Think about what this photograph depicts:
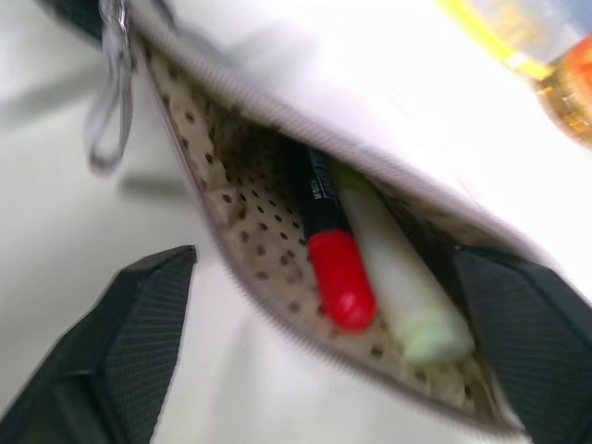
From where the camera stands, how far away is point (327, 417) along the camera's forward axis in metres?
0.16

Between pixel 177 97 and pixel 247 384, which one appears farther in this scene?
pixel 247 384

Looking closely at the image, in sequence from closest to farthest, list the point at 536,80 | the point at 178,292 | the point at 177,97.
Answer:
the point at 178,292
the point at 177,97
the point at 536,80

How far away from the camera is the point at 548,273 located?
0.07 m

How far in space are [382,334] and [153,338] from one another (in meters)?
0.07

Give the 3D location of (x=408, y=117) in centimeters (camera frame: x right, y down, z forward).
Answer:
(9.1, -8.1, 28.2)

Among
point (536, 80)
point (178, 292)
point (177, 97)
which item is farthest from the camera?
point (536, 80)

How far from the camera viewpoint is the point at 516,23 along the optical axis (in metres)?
0.42

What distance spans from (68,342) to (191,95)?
8.7 centimetres

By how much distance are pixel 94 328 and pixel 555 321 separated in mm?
80

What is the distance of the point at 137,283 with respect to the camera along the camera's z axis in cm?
7.1

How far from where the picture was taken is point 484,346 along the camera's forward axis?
3.30 inches

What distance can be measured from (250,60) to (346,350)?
19.8 cm

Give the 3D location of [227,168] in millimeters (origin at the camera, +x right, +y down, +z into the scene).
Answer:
(-25, -20, 141)

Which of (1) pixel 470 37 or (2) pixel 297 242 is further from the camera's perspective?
(1) pixel 470 37

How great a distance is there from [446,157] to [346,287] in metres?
0.21

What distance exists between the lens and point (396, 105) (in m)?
0.28

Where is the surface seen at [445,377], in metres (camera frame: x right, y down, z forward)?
(0.044, 0.044, 0.102)

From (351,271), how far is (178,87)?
81mm

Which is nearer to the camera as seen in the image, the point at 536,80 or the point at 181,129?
the point at 181,129

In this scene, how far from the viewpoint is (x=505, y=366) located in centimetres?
7.7

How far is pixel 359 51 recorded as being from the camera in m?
0.29

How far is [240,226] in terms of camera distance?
5.00 inches
